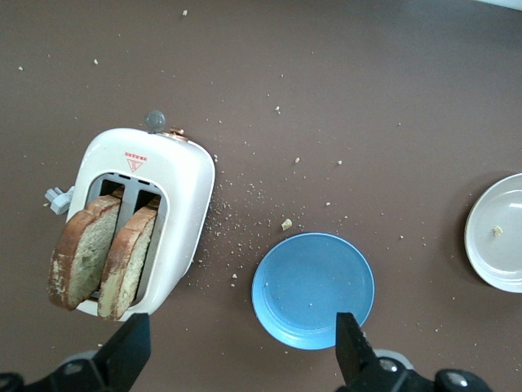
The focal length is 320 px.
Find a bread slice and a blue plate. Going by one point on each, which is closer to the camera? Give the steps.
Bread slice: at (80, 252), depth ≈ 29.2 cm
Blue plate: at (314, 277), depth ≈ 52.2 cm
Comparison: 29.2 < 52.2
Closer to the camera: bread slice
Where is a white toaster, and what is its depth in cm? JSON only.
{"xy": [164, 165], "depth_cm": 34.0}
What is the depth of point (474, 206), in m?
0.499
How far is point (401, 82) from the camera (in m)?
0.490
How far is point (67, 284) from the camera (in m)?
0.287
